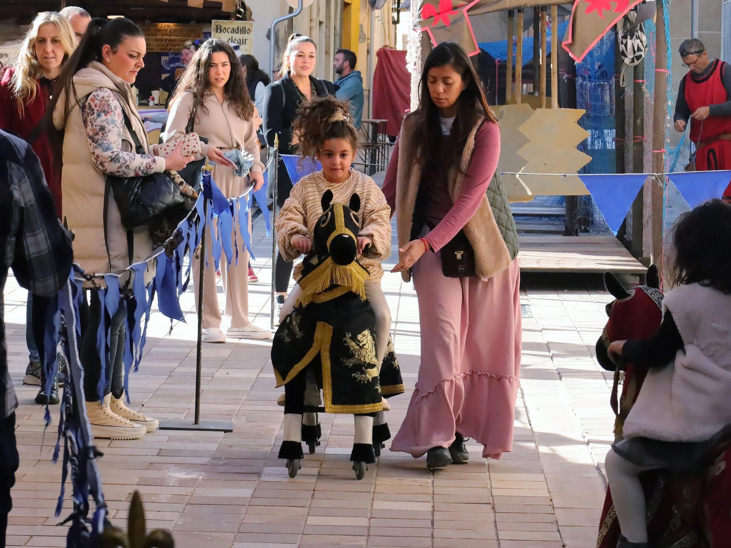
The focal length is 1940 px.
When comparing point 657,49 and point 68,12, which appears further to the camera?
point 657,49

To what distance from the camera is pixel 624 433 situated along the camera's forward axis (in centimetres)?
573

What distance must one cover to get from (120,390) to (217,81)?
3.45 m

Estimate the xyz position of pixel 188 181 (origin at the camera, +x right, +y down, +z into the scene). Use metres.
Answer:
(-0.93, -0.49, 10.18)

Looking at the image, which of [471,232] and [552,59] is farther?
[552,59]

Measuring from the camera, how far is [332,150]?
27.0ft

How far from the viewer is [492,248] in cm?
828

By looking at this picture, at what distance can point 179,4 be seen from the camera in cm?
2752

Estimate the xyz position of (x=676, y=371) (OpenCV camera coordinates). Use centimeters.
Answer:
(89, 28, 556)

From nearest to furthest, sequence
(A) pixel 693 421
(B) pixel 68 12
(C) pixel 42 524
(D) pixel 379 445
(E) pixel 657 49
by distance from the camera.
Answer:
(A) pixel 693 421, (C) pixel 42 524, (D) pixel 379 445, (B) pixel 68 12, (E) pixel 657 49

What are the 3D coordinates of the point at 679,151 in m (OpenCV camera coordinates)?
(3.13, -1.22, 19.35)

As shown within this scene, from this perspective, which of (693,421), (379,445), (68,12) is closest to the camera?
(693,421)

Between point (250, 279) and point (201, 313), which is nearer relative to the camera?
point (201, 313)

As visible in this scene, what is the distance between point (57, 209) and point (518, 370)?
9.31 ft

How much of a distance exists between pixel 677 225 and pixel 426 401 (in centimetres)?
280

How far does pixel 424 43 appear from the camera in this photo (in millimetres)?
16103

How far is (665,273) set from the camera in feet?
19.2

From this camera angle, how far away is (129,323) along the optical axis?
8.68 m

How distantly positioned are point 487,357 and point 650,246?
9.22 meters

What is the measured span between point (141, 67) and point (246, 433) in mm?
1873

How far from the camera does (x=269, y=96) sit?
1467cm

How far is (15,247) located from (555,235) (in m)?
17.4

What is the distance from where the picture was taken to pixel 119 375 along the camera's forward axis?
9591 mm
